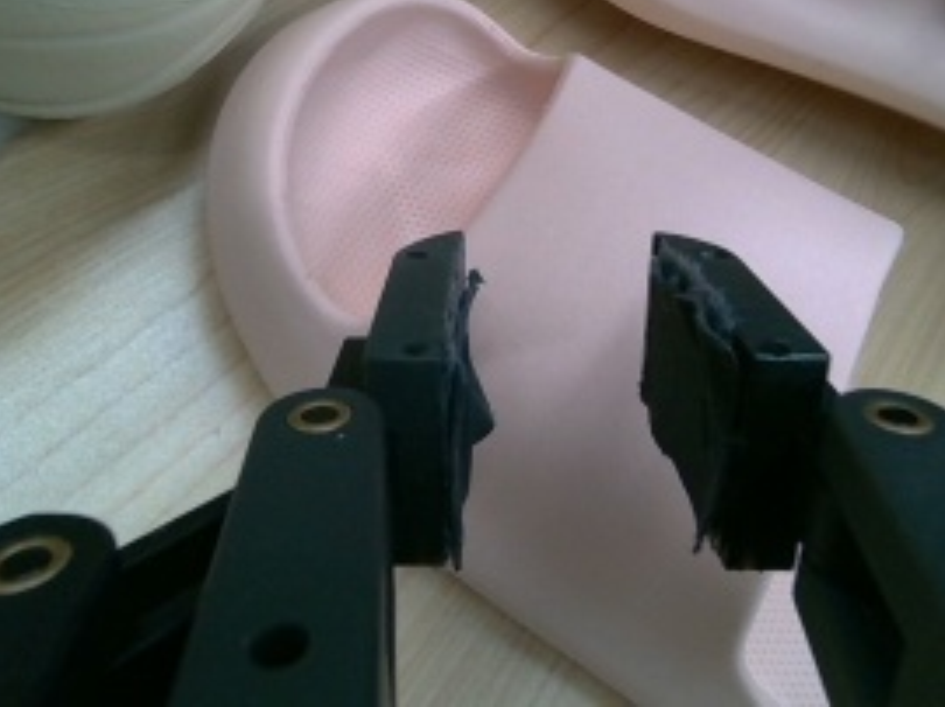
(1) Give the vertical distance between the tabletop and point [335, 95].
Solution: roughly 3.5 cm
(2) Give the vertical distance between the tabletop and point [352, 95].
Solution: roughly 3.3 cm
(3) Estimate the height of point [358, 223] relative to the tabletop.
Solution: roughly 1.8 cm
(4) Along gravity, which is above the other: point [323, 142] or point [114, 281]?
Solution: point [323, 142]
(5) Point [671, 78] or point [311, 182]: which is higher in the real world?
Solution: point [311, 182]
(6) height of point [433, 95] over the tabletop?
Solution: roughly 2.5 cm
